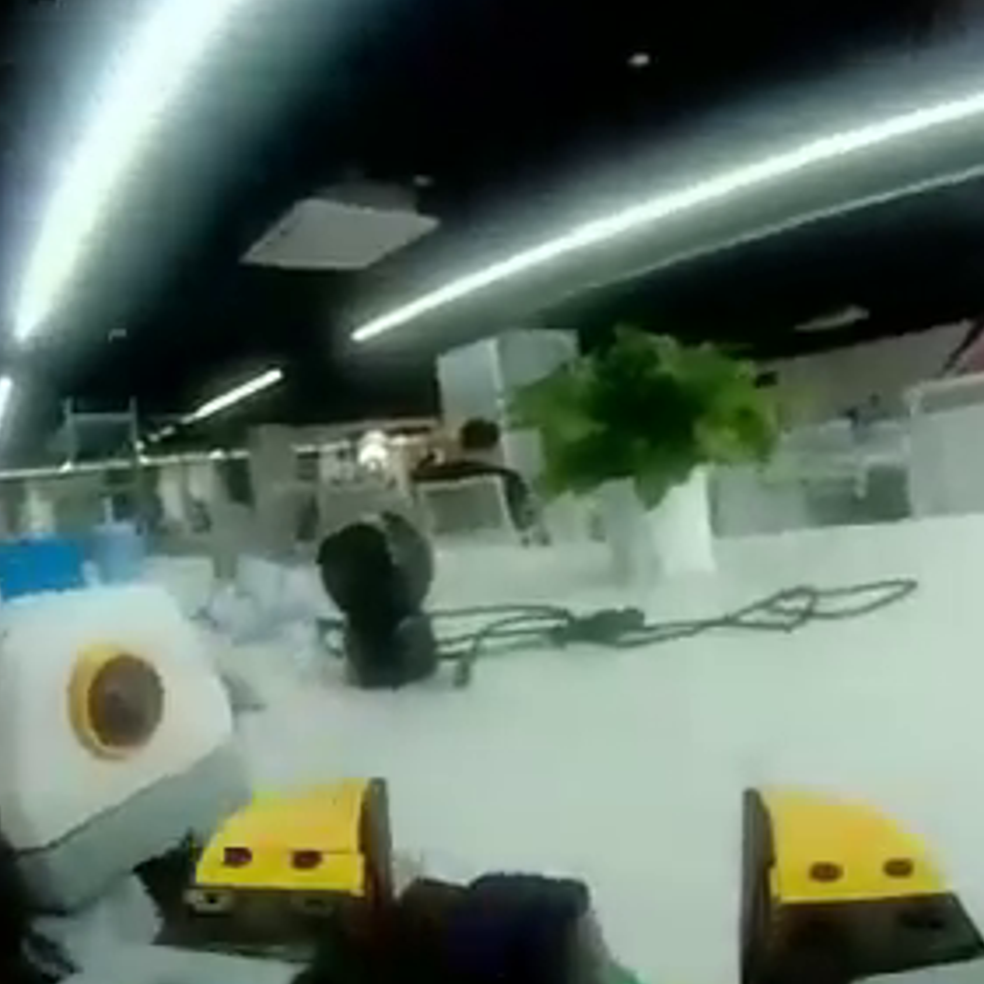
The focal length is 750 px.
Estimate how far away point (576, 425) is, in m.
0.899
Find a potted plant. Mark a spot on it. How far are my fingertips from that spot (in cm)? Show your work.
Where the fingertips would meet: pixel (658, 740), depth ≈ 12.8 cm
Potted plant: pixel (635, 421), depth ≈ 87.8 cm
Forward = object depth - fingertip depth = 87.8 - 12.8 = 75.0 cm
Right of the fingertips ≈ 3.5 cm
Down from the fingertips ≈ -7.3 cm
Straight-line distance = √(forward² + right² + down²) = √(75.0² + 3.5² + (-7.3)²) = 75.4 cm
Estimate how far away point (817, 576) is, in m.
0.767
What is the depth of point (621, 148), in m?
3.746
